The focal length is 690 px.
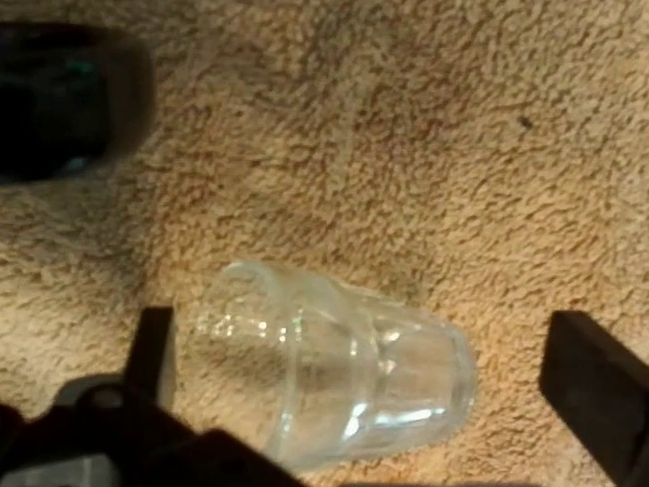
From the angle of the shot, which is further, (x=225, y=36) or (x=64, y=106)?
(x=225, y=36)

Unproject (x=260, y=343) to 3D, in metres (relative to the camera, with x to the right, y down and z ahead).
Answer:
(-0.017, 0.027, 0.185)

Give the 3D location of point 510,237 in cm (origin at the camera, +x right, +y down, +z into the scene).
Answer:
(5.2, -0.2, 20.5)

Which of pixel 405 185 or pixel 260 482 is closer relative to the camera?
pixel 260 482

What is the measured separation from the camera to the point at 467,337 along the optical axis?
211 mm

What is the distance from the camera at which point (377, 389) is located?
197mm

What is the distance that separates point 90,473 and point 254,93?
9.4 centimetres

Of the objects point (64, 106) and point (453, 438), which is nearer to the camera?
point (64, 106)

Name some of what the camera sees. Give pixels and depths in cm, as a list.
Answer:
- cup (329, 364): 19.2 cm

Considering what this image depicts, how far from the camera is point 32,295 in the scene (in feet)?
0.515

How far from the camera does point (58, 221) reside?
6.13 inches

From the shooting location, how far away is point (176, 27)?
0.151m

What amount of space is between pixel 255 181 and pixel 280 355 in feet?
0.164

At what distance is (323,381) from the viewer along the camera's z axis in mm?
192

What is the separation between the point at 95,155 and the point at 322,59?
8.6cm

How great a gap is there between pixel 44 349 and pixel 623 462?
0.421ft

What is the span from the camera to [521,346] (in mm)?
218

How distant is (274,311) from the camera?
0.184 meters
